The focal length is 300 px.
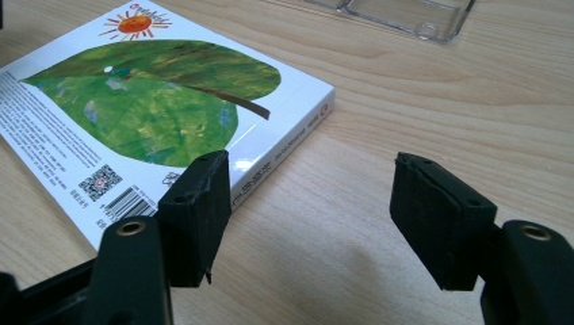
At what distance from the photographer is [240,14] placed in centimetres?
23.0

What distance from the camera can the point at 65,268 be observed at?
122mm

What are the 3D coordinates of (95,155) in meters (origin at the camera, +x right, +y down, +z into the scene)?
(-0.091, -0.003, 0.140)

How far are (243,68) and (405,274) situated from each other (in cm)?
13.3

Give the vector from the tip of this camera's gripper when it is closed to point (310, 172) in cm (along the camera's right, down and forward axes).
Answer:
(0.3, -0.1, 3.3)

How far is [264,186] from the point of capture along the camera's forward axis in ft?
0.466

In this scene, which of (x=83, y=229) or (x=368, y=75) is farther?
(x=368, y=75)

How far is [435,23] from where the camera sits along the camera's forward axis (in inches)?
8.25

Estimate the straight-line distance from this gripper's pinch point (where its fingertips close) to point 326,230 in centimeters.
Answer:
3.0

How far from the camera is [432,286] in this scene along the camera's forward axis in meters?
0.114

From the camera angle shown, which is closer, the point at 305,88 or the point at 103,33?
the point at 305,88

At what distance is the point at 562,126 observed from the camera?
0.155m

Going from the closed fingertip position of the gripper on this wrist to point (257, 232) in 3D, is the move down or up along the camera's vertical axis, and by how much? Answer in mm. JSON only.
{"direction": "down", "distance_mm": 24}

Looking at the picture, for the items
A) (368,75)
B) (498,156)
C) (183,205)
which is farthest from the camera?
(368,75)

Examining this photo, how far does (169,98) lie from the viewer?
0.158 metres

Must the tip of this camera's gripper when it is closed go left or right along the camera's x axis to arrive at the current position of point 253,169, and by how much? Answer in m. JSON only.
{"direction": "left", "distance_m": 0.023}

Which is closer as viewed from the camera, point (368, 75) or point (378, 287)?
point (378, 287)

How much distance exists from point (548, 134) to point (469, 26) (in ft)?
0.331

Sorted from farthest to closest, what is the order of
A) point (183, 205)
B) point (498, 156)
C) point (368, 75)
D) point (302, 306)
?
point (368, 75), point (498, 156), point (302, 306), point (183, 205)

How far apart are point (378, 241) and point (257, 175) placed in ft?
0.197

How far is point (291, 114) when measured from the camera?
146mm

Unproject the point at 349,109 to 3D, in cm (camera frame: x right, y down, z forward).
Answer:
(3.6, -3.0, 16.8)

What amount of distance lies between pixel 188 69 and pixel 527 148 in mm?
187

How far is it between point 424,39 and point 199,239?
204 mm

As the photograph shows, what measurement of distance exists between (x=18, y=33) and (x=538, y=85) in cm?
36.4

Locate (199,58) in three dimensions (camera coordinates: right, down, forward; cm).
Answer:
(-5.2, -6.2, 17.7)

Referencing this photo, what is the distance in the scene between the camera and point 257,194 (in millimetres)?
140
